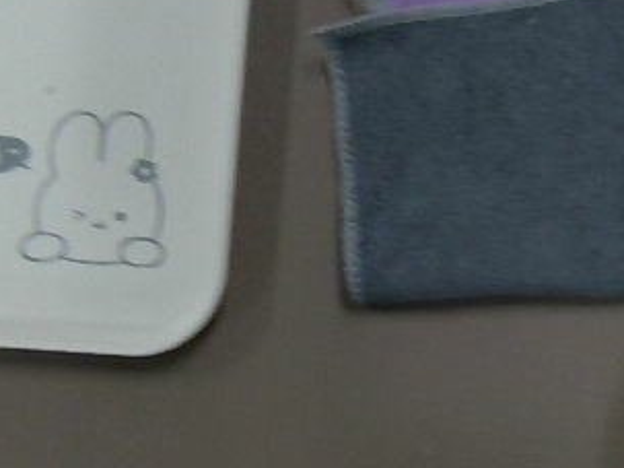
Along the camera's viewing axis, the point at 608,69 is 0.363 m out.
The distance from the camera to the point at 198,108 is 0.400 m.
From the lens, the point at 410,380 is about 0.370 m away.
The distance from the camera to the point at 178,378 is 0.387 m.
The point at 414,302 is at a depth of 0.374 m.
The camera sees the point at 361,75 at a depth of 0.383 m.
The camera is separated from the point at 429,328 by 0.372 m.
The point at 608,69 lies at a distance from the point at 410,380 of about 0.142 m.
